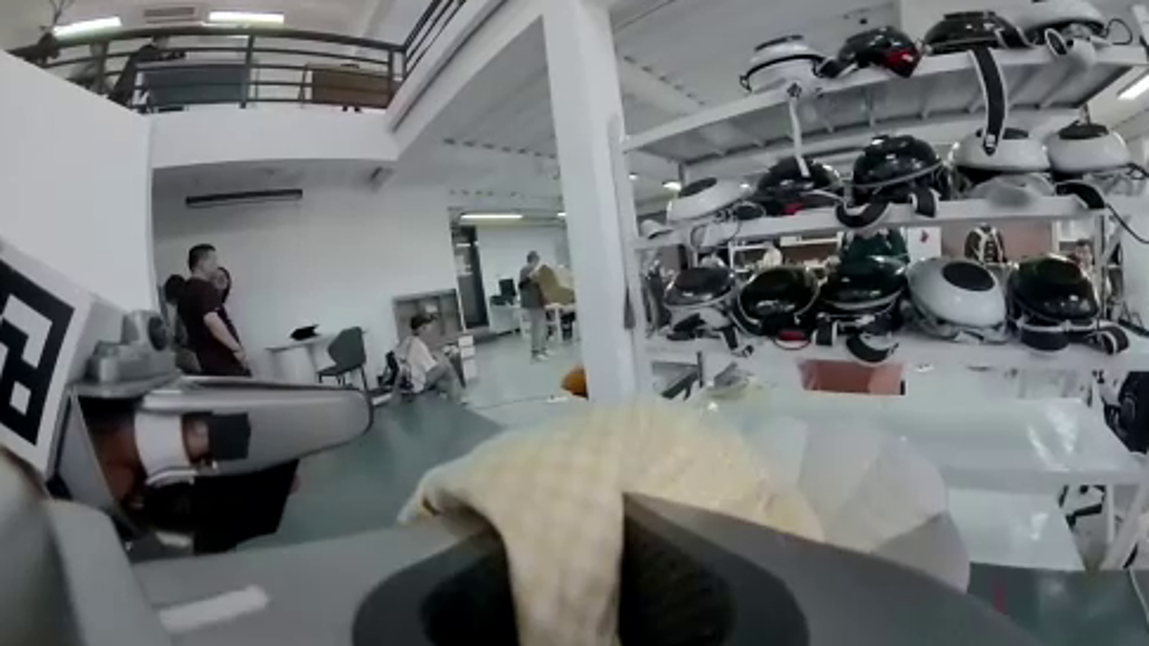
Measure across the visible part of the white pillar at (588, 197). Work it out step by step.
Physical size ≈ 28.2 cm
Edges: (564, 200), (630, 193)
Apparent size = √((630 - 564)² + (200 - 193)²) = 66 px
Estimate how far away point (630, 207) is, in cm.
148.5
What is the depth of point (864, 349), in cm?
86.6
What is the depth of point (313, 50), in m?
2.386
